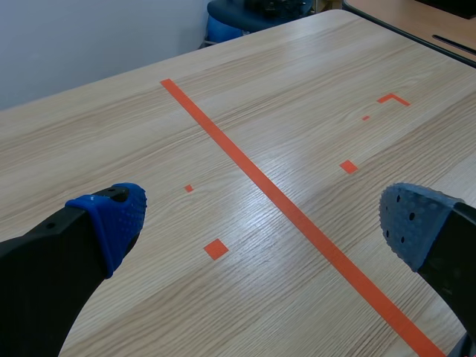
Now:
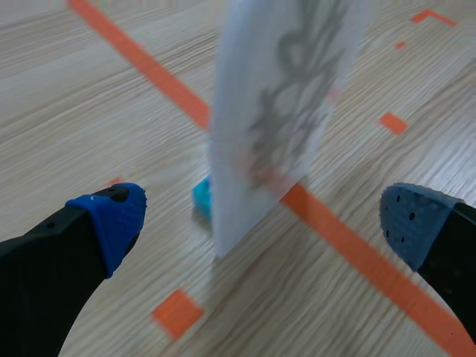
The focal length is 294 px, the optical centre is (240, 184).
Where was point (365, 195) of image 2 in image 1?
[322, 205]
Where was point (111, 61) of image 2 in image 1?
[186, 120]
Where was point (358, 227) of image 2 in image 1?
[314, 220]
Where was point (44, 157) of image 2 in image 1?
[152, 171]
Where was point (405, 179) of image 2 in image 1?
[347, 198]
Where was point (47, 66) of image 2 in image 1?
[152, 122]
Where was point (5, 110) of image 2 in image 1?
[132, 145]
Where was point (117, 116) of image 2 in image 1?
[190, 152]
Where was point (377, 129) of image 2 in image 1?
[337, 170]
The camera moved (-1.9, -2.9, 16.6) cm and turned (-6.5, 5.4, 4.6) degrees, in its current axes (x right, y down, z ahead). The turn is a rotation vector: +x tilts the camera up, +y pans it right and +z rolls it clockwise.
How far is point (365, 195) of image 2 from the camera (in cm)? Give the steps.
In image 1: (322, 205)
Lens distortion: small
Corrected for the turn = (322, 205) rotated by (6.5, -5.4, -4.6) degrees = (293, 166)
Parallax in x = 293 − 365 = -72 px
Pixels from centre = 293 − 240 = 53 px
Depth = (focal length × move right − pixels from centre × move ahead) / parallax = (294 × (-1.9) − 53 × 16.6) / (-72) = (-558.6 − 879.8) / (-72) = -1438.4 / (-72) = 20.0 cm
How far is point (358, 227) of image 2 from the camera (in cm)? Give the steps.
In image 1: (314, 220)
Lens distortion: small
Corrected for the turn = (314, 220) rotated by (6.5, -5.4, -4.6) degrees = (286, 181)
Parallax in x = 286 − 358 = -72 px
Pixels from centre = 286 − 240 = 46 px
Depth = (focal length × move right − pixels from centre × move ahead) / parallax = (294 × (-1.9) − 46 × 16.6) / (-72) = (-558.6 − 763.6) / (-72) = -1322.2 / (-72) = 18.4 cm
